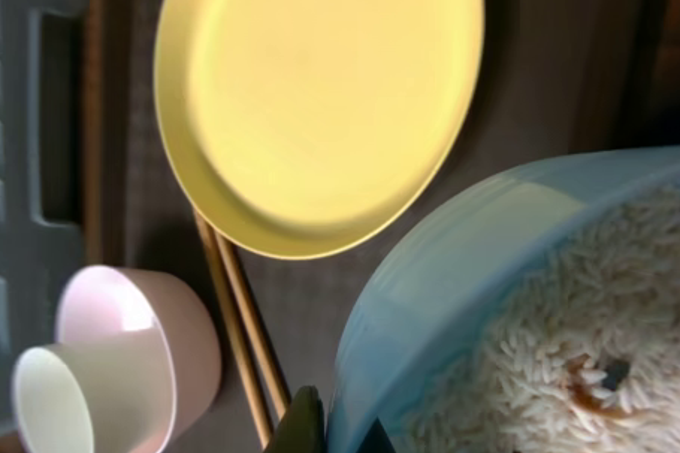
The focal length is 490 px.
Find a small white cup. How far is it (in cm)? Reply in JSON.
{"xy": [114, 387], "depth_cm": 24.4}
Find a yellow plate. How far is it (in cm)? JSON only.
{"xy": [317, 72], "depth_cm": 23.6}
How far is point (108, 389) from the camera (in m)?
0.24
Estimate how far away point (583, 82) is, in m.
0.17
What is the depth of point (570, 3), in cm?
17.4
